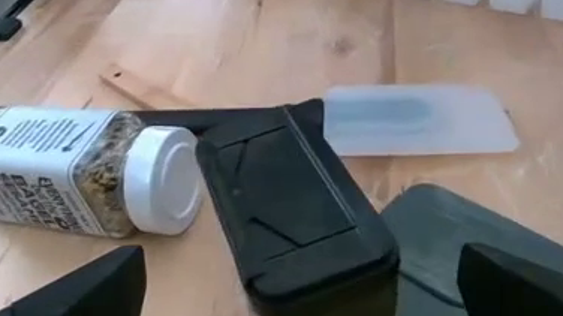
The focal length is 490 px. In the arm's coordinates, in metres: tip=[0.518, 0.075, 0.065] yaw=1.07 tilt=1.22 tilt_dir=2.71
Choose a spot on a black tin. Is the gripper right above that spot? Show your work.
Black tin: pixel (298, 274)
Spot straight below the gripper: (306, 276)
Gap right in the picture ≈ -0.001 m
Gap up in the picture ≈ -0.009 m
Picture right, in the arm's axes = (cos(yaw), sin(yaw)) = (cos(1.07), sin(1.07)) = (0.480, 0.877)
Picture up, in the arm's axes = (-sin(yaw), cos(yaw)) = (-0.877, 0.480)
Move = gap right · picture right + gap up · picture up = -0.001 · (0.480, 0.877) + (-0.009) · (-0.877, 0.480) = (0.007, -0.005) m
Goal = tip + move = (0.518, 0.075) + (0.007, -0.005) = (0.525, 0.070) m
Distance to move = √(0.007² + (-0.005)²) = 0.009 m
Lined up (within 0.02 m)? 0.009 < 0.02, so yes
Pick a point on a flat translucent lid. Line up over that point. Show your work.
Flat translucent lid: pixel (418, 123)
Spot straight below the gripper: (306, 276)
Gap right in the picture ≈ 0.055 m
Gap up in the picture ≈ 0.122 m
Picture right, in the arm's axes = (cos(yaw), sin(yaw)) = (cos(1.07), sin(1.07)) = (0.480, 0.877)
Picture up, in the arm's axes = (-sin(yaw), cos(yaw)) = (-0.877, 0.480)
Move = gap right · picture right + gap up · picture up = 0.055 · (0.480, 0.877) + 0.122 · (-0.877, 0.480) = (-0.081, 0.107) m
Goal = tip + move = (0.518, 0.075) + (-0.081, 0.107) = (0.437, 0.182) m
Distance to move = √((-0.081)² + 0.107²) = 0.134 m
Lined up to begin with (within 0.02 m)? 0.134 ≥ 0.02, so no
